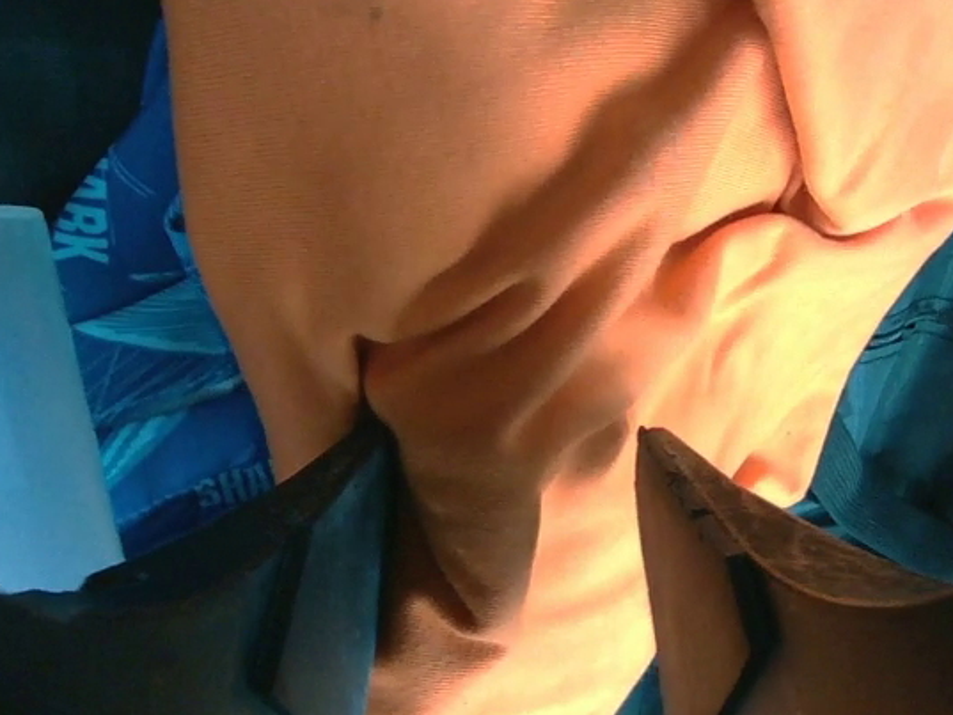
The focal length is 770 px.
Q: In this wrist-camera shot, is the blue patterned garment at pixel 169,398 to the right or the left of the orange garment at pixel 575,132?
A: left
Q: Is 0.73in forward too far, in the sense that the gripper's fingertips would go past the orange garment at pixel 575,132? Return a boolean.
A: true
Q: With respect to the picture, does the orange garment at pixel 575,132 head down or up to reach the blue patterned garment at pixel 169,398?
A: down
